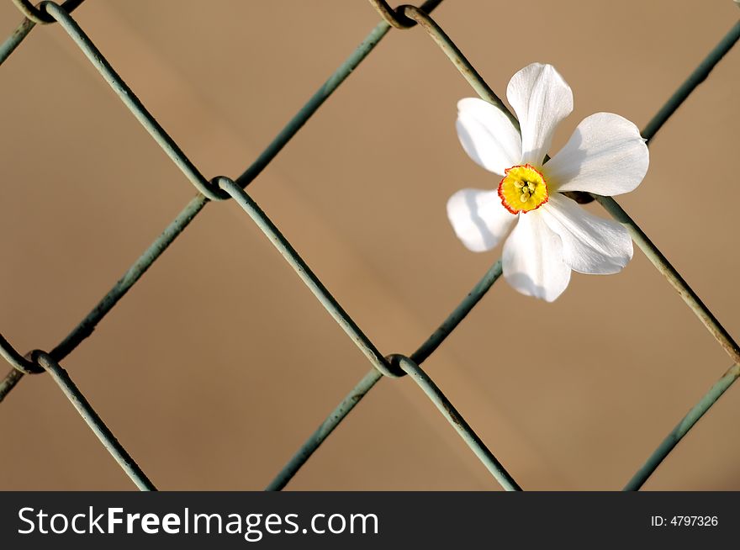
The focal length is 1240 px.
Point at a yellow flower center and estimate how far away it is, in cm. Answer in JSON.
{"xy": [523, 189], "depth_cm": 28.1}
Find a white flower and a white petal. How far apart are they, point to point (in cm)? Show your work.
White flower: at (541, 184), depth ≈ 28.0 cm
White petal: at (600, 157), depth ≈ 27.7 cm
Difference in the image plane ≈ 1.4 cm
Depth difference = 28.0 − 27.7 = 0.3 cm
Distance = √(difference in the image plane² + depth difference²) = √(1.4² + 0.3²) = 1.4 cm
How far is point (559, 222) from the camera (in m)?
0.284
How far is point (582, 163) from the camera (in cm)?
27.9
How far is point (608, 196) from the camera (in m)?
0.281
